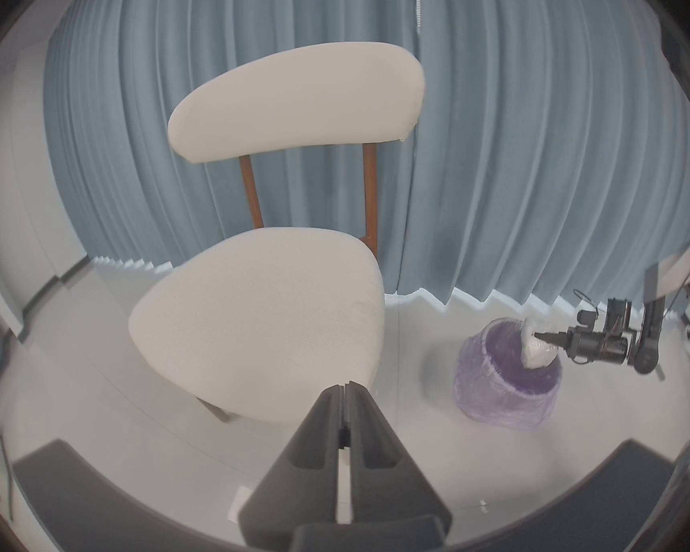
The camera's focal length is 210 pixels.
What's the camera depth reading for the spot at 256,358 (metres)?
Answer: The image puts the spot at 256,358 at a depth of 0.198 m.
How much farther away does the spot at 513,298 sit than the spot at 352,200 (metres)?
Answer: From the viewpoint, the spot at 513,298 is farther than the spot at 352,200 by approximately 0.116 m.
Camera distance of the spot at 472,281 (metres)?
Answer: From where the picture was taken, the spot at 472,281 is about 0.787 m away.
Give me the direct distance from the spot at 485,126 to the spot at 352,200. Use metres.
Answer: A string stretched from the spot at 485,126 to the spot at 352,200 would measure 0.456 m.
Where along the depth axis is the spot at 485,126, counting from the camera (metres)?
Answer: The distance from the camera to the spot at 485,126 is 0.425 m.
